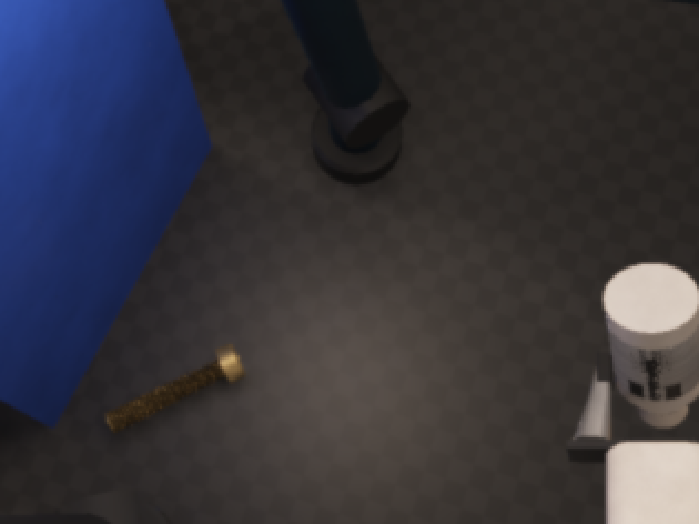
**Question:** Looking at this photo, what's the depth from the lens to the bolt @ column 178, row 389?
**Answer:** 89.2 cm

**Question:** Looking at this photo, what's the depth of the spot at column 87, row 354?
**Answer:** 90.5 cm

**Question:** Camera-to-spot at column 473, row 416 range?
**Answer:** 90.7 cm

